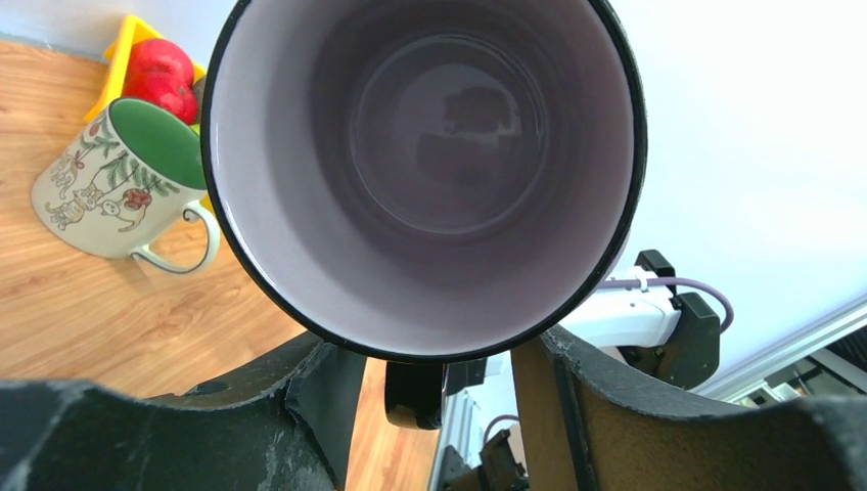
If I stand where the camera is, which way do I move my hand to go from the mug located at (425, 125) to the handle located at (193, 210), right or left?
Left
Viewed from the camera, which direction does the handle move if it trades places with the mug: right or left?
Right
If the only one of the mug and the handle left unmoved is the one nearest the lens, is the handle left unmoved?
No
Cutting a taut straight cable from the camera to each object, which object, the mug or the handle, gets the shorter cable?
The mug
